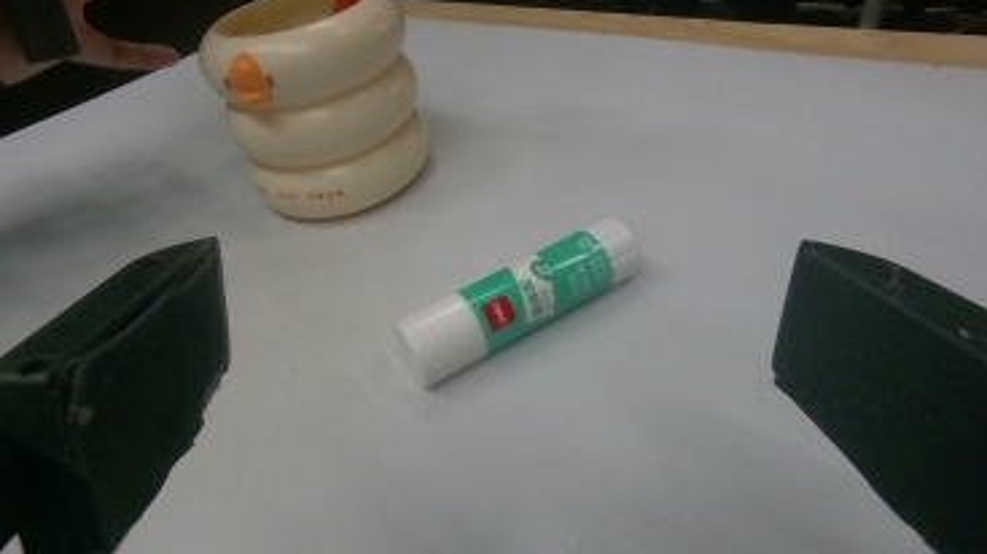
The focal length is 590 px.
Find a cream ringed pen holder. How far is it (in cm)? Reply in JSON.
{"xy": [307, 71], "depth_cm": 25.6}
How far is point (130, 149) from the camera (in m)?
0.440
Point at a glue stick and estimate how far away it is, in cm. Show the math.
Location: (493, 310)
Endpoints: (406, 357), (632, 238)
Apparent size = √((632 - 406)² + (357 - 238)²) = 255 px
True size ≈ 9.7 cm
Distance = focal length · true size / apparent size = 590 · 9.7 / 255 = 22.4 cm
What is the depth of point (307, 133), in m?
0.272
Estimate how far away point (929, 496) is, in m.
0.066
